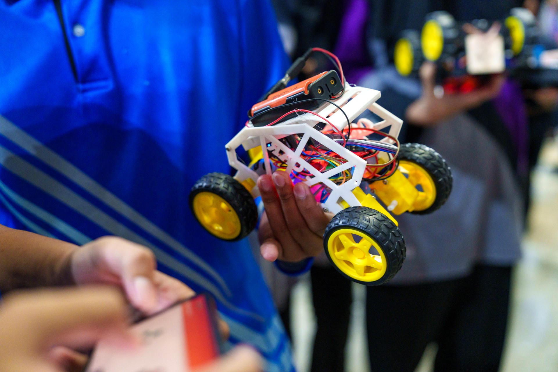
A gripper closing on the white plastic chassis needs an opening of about 9.0 centimeters.
